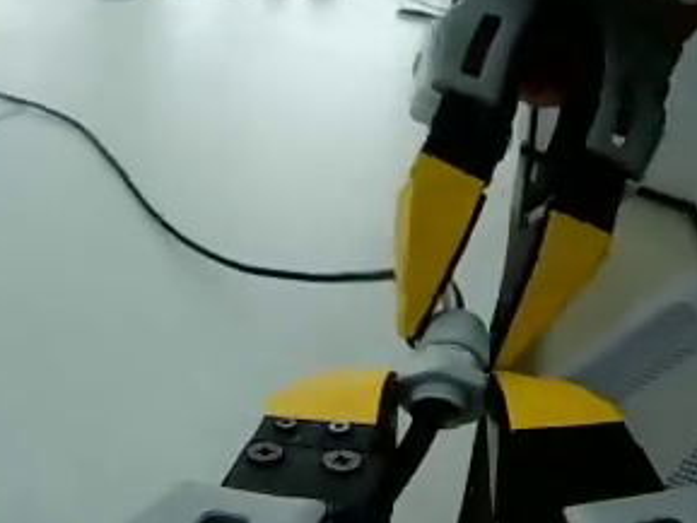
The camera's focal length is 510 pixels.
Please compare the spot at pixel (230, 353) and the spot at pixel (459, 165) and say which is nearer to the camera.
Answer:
the spot at pixel (459, 165)
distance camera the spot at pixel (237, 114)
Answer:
approx. 613 millimeters
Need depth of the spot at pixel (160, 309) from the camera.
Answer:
approx. 360 millimeters
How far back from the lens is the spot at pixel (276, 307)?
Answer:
approx. 387 millimeters
